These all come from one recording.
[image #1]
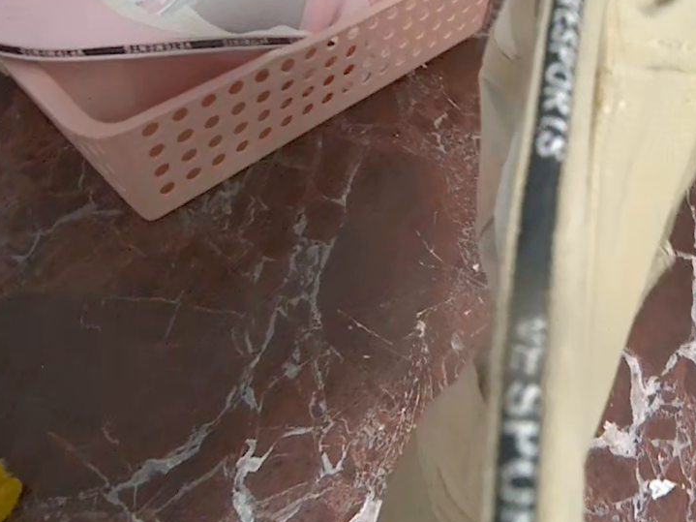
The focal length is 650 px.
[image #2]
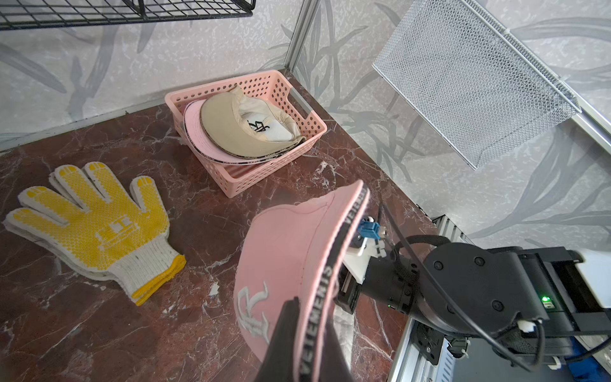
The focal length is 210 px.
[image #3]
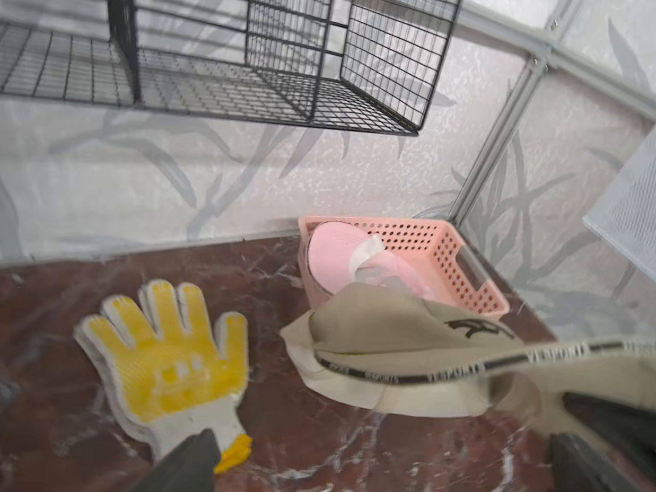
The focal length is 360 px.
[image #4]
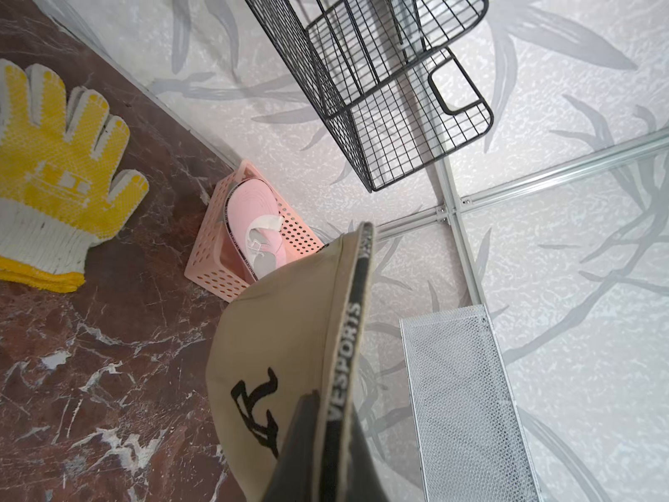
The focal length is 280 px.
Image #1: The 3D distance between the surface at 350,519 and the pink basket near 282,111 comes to 0.215 metres.
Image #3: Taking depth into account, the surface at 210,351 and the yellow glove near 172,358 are 0.039 metres apart.
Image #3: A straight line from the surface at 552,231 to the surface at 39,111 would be 0.816 metres long.
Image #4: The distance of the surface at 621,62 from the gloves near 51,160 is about 0.847 metres.
